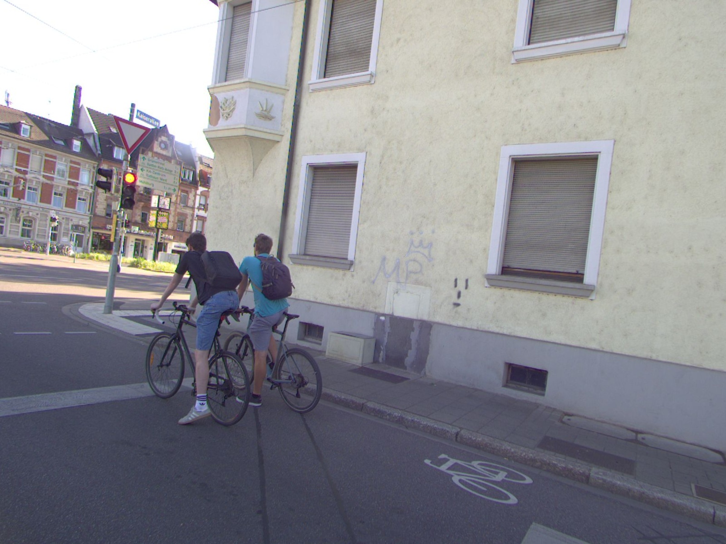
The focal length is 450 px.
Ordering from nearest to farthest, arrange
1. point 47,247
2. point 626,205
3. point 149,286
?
1. point 626,205
2. point 149,286
3. point 47,247

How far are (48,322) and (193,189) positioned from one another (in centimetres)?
6272

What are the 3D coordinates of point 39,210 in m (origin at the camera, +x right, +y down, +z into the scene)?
(-35.87, -6.56, 51.35)

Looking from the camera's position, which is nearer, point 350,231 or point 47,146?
point 350,231

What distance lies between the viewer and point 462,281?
701cm

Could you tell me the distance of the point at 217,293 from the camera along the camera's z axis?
4320 millimetres

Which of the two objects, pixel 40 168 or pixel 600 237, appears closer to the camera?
pixel 600 237

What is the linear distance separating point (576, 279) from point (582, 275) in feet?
0.34

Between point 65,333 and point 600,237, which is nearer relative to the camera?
point 600,237

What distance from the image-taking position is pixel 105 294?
48.2ft

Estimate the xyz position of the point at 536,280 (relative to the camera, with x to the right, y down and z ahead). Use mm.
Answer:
(2457, 115, 6253)

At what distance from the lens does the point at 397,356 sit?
24.4ft

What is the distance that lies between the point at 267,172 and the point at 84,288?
32.5ft

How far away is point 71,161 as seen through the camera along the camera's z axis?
5378 cm

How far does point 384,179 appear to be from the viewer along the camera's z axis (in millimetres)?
7934

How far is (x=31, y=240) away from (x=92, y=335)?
54.1 m

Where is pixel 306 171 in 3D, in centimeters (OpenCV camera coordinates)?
(-110, -192, 895)

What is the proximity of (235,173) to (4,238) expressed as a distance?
52.4m

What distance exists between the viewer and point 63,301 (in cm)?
1186

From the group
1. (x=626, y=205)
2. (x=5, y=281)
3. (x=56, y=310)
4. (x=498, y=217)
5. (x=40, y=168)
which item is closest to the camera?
(x=626, y=205)

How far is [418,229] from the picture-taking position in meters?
7.49

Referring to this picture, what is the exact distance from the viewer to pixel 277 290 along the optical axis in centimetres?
495

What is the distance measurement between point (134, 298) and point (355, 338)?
10.3m
